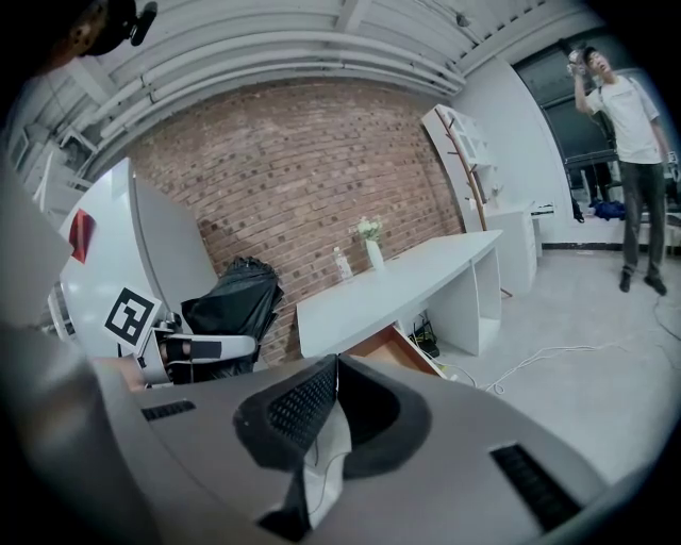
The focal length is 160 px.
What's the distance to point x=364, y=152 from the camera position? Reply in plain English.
Roughly 1.012m from the viewpoint.
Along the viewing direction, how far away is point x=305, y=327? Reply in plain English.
Somewhere near 0.577m.
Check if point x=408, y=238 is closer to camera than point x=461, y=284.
no
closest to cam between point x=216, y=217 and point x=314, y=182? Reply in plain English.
That's point x=216, y=217.
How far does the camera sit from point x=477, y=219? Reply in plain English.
Estimated at 1.178m.
